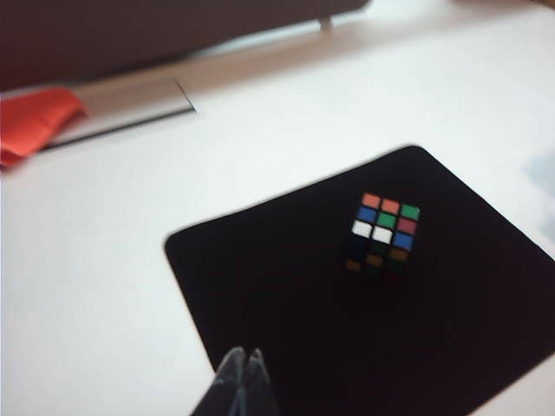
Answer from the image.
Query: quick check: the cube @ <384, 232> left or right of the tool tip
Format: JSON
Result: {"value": "right"}
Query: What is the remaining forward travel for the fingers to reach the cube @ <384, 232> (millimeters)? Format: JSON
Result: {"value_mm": 250}
